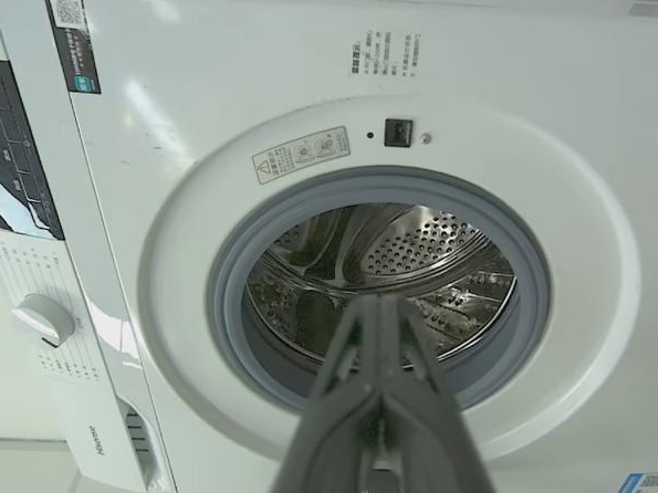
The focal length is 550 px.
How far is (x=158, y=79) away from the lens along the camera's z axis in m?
0.406

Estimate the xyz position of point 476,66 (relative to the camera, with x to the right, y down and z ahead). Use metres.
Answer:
(0.103, -0.127, 0.387)

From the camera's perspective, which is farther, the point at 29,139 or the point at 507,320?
the point at 507,320

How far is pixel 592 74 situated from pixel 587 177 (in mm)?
91

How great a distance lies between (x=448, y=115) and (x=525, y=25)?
0.275 feet

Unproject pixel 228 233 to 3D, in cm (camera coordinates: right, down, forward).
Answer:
(-9.0, -1.1, 49.7)

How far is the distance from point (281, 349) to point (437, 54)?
0.388 metres

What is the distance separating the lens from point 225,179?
466 millimetres

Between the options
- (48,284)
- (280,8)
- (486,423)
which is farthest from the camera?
(486,423)

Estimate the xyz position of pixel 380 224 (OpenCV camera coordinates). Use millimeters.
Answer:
(85, -35, 908)

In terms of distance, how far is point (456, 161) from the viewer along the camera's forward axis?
0.450 meters

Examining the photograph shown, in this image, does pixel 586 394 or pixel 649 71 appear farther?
pixel 586 394

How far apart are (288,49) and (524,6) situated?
16.3 centimetres

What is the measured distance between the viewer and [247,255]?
50.3cm

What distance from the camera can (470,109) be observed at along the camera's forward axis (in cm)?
41.6

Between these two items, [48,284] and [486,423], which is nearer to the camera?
[48,284]

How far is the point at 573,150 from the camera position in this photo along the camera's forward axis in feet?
1.374

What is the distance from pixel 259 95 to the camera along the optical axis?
0.406m

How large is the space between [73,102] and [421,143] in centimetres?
26.3

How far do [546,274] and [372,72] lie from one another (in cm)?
26.2

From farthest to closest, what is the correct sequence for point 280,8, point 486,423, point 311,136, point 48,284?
point 486,423
point 48,284
point 311,136
point 280,8

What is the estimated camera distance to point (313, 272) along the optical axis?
0.964 metres

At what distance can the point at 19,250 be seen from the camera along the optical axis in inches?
20.12
